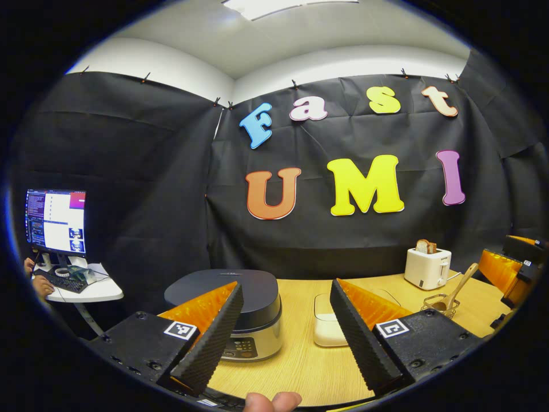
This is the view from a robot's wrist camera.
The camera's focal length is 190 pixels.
What's the range from the camera to the rice cooker located at <257, 302>? Answer: 9.0 inches
Camera-to-toaster located at <427, 268> range? Answer: 15.9 inches
What distance is the point at <377, 318> from the camera at? Answer: 2.8 inches
